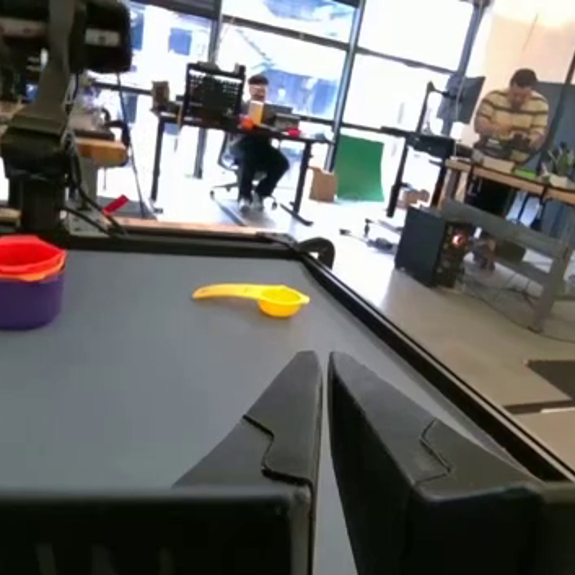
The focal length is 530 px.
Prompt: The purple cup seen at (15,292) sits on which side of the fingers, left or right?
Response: Pretty sure it's left.

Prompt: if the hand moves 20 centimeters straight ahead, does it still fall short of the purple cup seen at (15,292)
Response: yes

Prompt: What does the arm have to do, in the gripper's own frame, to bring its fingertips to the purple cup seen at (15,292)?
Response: It's 24.1 centimeters to the left, 10.1 centimeters down and 32.8 centimeters forward in the gripper's frame.

